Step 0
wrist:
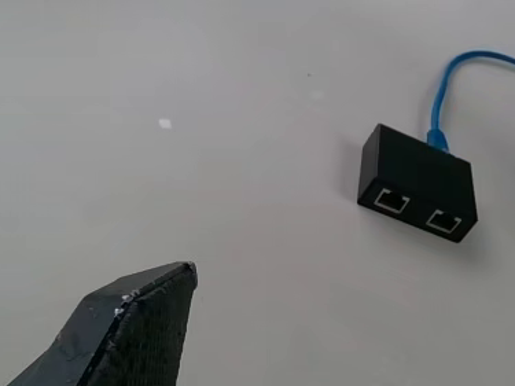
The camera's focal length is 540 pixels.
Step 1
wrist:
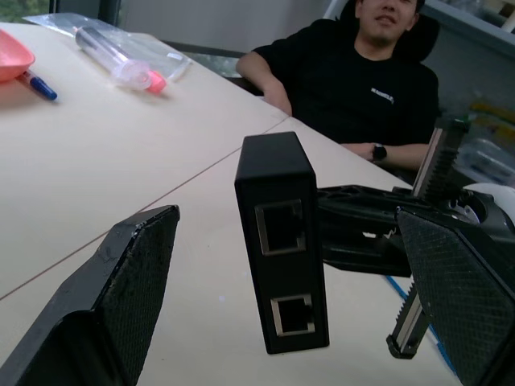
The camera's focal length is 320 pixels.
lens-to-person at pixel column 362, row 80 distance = 887 millimeters
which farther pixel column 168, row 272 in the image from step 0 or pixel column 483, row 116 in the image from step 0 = pixel column 483, row 116 in the image from step 0
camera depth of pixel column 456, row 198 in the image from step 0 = 245 millimeters
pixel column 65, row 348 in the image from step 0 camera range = 69 millimeters
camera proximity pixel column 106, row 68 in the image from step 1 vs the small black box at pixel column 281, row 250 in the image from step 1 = the small black box at pixel column 281, row 250 in the image from step 1
